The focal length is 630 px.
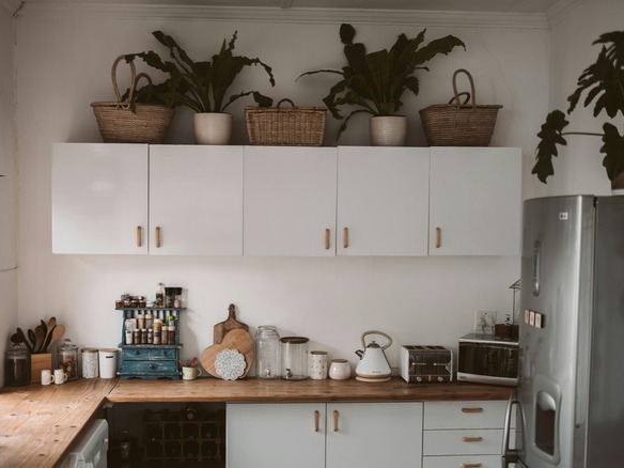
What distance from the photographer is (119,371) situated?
3552 mm

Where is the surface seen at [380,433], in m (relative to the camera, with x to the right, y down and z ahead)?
(0.36, 1.05, 3.34)

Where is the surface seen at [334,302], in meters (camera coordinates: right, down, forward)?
(0.14, 0.41, 3.77)

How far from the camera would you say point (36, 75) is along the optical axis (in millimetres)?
3526

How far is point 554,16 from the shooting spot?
3.78m

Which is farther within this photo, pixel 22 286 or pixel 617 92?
pixel 22 286

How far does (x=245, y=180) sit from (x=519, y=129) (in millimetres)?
1723

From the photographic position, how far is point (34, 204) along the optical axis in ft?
11.7

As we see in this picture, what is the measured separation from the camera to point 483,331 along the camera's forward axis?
3.81 metres

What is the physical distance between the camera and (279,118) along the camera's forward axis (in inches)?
133

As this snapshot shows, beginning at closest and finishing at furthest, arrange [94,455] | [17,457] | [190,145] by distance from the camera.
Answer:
1. [17,457]
2. [94,455]
3. [190,145]

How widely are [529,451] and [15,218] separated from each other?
115 inches

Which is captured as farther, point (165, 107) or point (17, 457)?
point (165, 107)

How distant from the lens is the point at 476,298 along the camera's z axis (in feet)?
12.7

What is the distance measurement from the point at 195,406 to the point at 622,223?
240 centimetres

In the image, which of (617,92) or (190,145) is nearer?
(617,92)

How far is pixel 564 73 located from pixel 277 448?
265cm

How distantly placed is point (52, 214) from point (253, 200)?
1.09 m

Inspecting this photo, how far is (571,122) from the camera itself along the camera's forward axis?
358cm

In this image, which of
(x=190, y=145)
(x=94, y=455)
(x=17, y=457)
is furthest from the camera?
(x=190, y=145)

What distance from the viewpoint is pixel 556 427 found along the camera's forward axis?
2.48 metres

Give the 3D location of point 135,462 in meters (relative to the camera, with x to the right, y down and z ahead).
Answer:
(-0.99, 1.27, 3.44)

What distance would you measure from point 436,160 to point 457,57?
742mm
